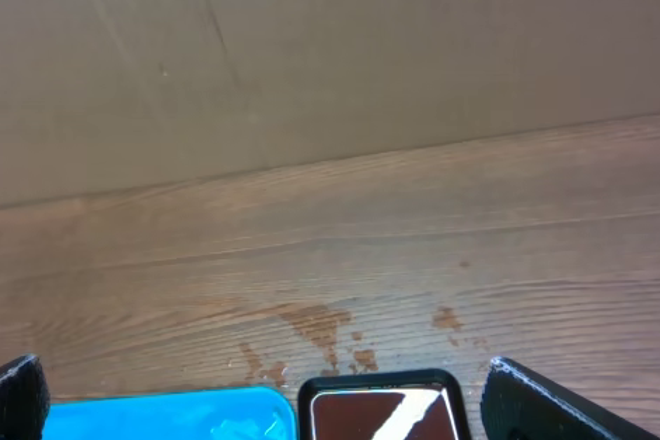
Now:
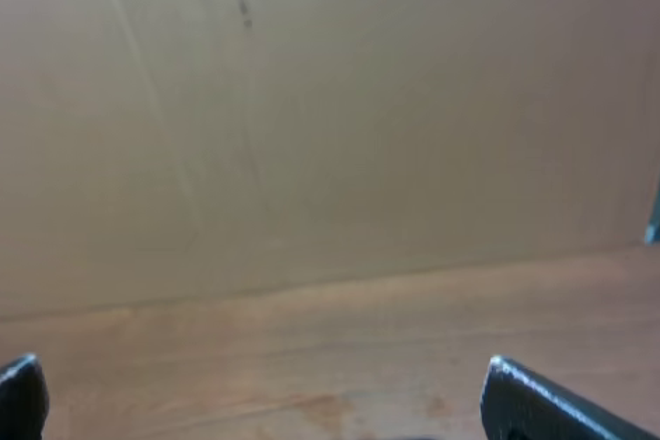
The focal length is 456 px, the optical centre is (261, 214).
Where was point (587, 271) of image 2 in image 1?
[633, 143]
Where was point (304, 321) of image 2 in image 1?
[289, 212]
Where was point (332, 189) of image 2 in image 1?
[324, 49]
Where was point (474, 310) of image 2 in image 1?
[491, 196]
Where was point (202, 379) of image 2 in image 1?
[175, 285]
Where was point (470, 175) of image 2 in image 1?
[511, 24]
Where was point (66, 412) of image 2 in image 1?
[28, 326]
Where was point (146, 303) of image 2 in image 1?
[102, 190]
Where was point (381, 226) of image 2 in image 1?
[385, 94]
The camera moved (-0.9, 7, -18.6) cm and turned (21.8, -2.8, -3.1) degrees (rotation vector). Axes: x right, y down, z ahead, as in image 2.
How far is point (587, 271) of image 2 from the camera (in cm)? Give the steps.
Match in image 1: (633, 143)
Lens distortion: small
Corrected for the turn = (633, 143) rotated by (-21.8, 2.8, 3.1) degrees = (680, 342)
Parallax in x = 680 - 587 = 93 px
Pixels from centre = 680 - 261 = 419 px
Depth = (focal length * move right - pixels from centre * move ahead) / parallax = (456 * (-0.9) - 419 * (-18.6)) / 93 = (-410.4 - (-7793.4)) / 93 = 7383 / 93 = 79.4 cm
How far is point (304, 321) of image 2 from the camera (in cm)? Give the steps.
Match in image 1: (289, 212)
Lens distortion: small
Corrected for the turn = (289, 212) rotated by (-21.8, 2.8, 3.1) degrees = (310, 397)
Parallax in y = 397 - 321 = 76 px
Pixels from centre = 397 - 214 = 183 px
Depth = (focal length * move down - pixels from centre * move ahead) / parallax = (456 * 7 - 183 * (-18.6)) / 76 = (3192 - (-3403.8)) / 76 = 6595.8 / 76 = 86.8 cm
